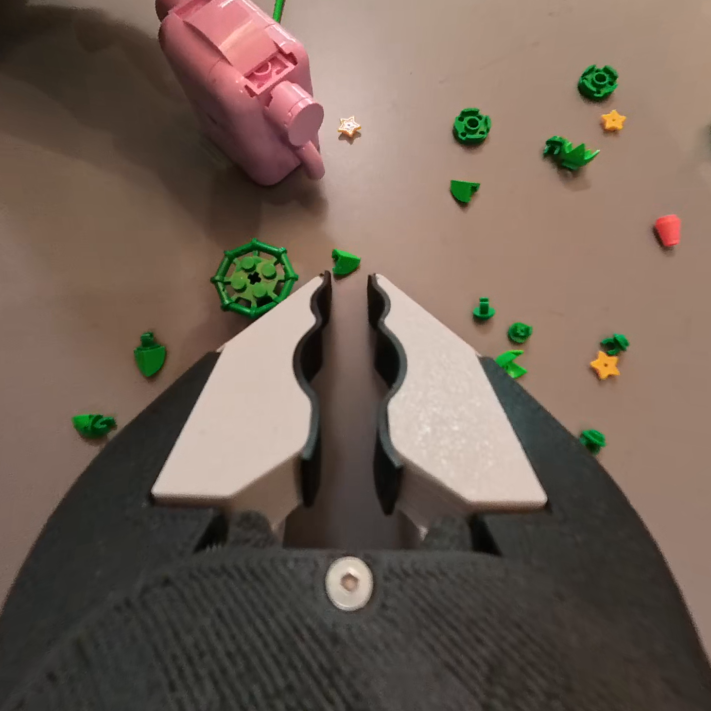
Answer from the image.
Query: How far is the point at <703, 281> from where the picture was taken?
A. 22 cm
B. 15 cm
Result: B.
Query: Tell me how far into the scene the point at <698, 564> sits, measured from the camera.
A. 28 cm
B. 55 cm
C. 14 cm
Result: C.
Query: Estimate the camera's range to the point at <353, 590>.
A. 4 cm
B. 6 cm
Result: B.
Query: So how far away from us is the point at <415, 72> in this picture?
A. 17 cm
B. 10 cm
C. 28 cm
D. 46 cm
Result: A.
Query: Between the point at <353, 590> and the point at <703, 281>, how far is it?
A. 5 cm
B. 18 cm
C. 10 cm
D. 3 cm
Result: B.
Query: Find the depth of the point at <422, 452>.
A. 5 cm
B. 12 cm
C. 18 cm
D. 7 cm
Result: D.
